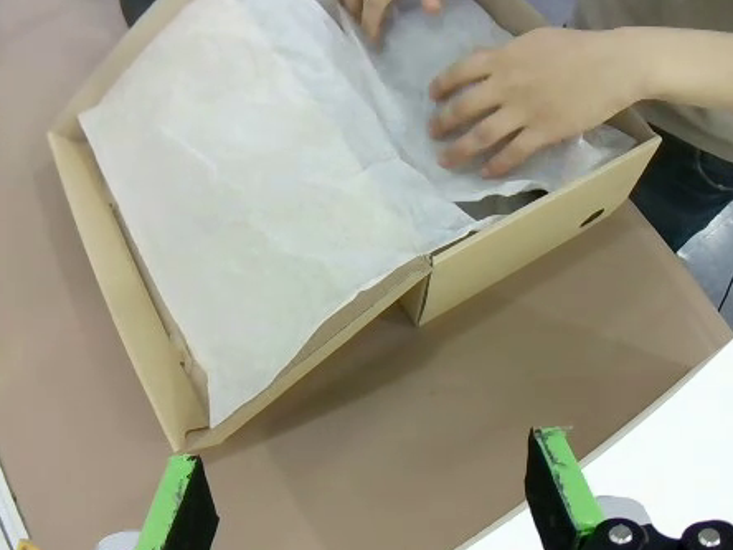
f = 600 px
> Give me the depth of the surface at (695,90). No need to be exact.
about 13 in
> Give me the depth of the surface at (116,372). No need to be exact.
about 19 in
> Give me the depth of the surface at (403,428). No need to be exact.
about 16 in
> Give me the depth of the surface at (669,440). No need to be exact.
about 11 in
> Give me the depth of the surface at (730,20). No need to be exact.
about 16 in
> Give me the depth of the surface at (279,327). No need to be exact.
about 15 in
